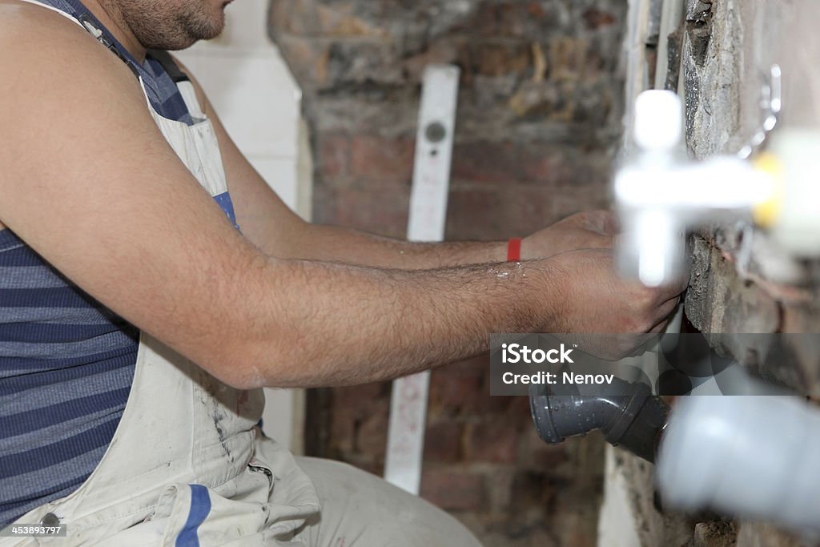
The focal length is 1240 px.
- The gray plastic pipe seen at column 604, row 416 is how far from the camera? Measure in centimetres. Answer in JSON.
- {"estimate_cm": 100.6}
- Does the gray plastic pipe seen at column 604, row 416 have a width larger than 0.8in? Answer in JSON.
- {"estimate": true}
